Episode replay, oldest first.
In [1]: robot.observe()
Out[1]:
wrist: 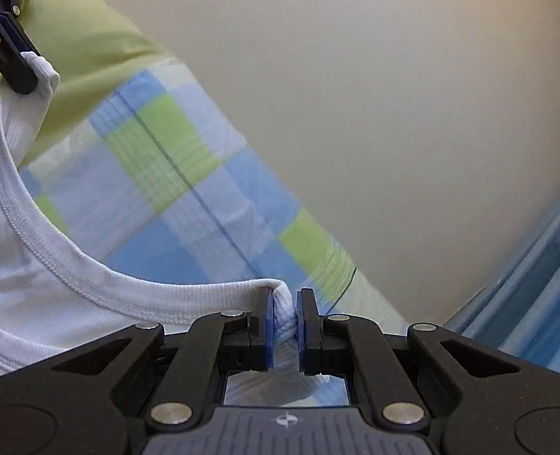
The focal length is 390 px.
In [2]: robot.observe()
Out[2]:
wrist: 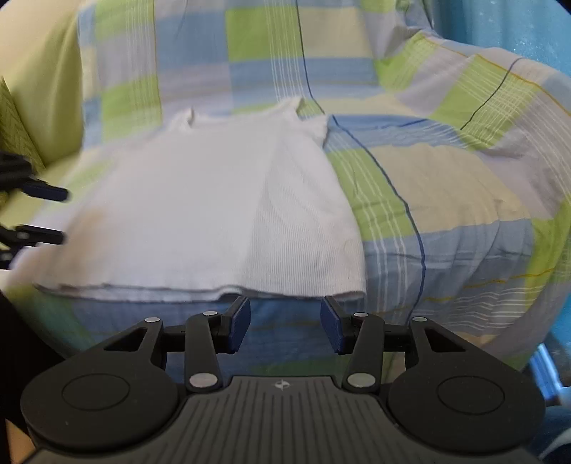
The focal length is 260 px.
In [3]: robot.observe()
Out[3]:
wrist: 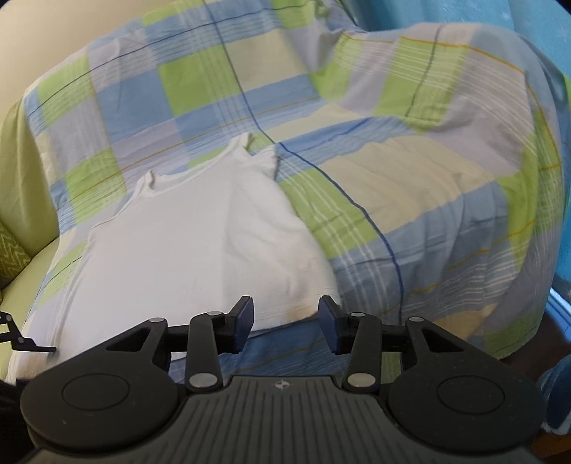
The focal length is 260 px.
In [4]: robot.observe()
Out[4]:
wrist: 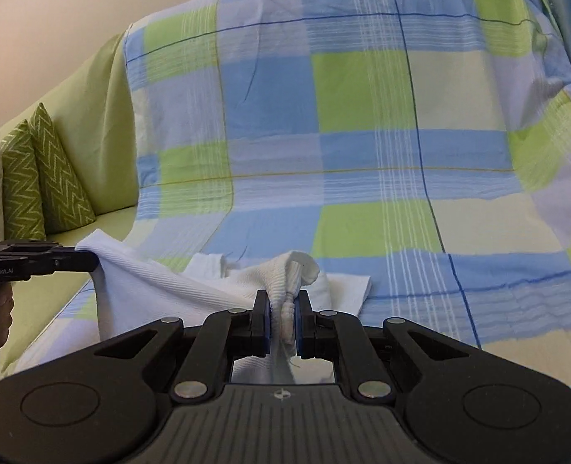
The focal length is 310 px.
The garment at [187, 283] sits nineteen centimetres from the camera.
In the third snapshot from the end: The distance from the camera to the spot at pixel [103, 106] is fifty centimetres.
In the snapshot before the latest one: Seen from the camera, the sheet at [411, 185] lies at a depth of twenty-six centimetres.
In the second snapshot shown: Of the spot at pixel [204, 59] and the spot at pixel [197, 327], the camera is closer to the spot at pixel [197, 327].
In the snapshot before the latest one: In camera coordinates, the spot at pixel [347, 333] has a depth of nine centimetres.
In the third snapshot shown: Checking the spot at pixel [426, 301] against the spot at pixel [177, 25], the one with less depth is the spot at pixel [426, 301].
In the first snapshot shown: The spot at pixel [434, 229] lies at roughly one hundred two centimetres from the camera.
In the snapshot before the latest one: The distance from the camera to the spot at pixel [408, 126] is thirty-five centimetres.
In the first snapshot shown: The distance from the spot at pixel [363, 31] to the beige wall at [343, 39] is six centimetres.
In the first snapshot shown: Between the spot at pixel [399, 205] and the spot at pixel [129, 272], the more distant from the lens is the spot at pixel [399, 205].
